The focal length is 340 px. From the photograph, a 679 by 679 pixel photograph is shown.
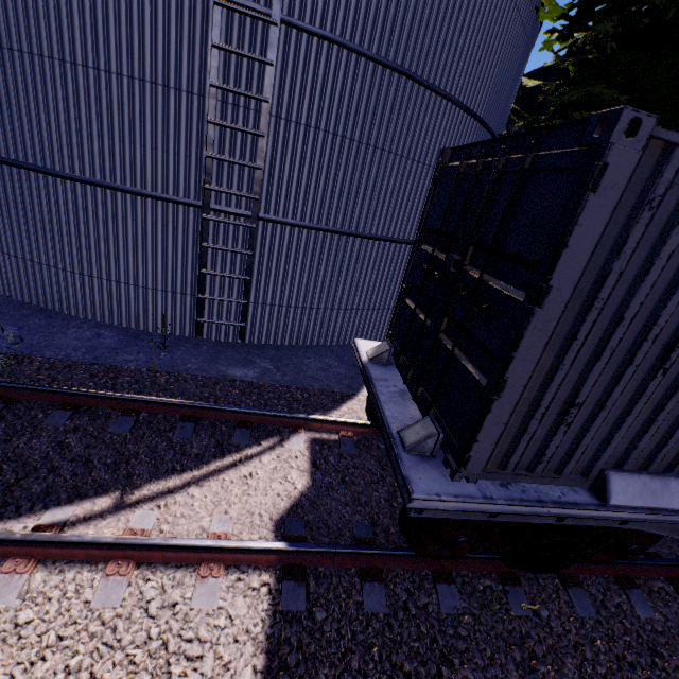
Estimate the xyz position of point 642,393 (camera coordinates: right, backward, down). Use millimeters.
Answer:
(2394, -2684, 424)

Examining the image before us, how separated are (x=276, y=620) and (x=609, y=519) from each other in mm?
3032

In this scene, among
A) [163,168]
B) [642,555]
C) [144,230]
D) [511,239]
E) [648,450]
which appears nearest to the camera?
[511,239]

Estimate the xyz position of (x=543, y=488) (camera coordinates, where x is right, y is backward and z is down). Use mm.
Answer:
(1779, -2957, 1298)

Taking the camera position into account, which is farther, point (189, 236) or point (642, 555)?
point (189, 236)

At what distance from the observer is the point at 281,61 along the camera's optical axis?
18.9 ft

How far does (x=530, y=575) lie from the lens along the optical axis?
3793 mm

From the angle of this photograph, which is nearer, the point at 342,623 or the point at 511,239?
the point at 511,239

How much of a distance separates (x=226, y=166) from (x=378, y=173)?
3083 mm

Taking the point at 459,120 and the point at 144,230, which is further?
the point at 459,120

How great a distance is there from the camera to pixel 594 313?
2326 millimetres

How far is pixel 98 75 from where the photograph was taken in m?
5.57

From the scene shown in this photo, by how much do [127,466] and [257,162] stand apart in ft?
17.0

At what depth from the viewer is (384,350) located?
14.8ft

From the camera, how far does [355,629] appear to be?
3.02 metres

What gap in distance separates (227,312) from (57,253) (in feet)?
11.3

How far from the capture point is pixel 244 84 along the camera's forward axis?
5762 mm

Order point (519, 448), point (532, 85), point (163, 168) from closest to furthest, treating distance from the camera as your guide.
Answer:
point (519, 448) → point (163, 168) → point (532, 85)

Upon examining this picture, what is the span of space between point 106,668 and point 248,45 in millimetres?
7857

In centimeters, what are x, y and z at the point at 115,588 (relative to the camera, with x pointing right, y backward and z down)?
(-189, -286, 210)

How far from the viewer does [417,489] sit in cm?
264

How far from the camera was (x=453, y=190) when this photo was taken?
3.57 m

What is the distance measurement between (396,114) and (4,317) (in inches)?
343
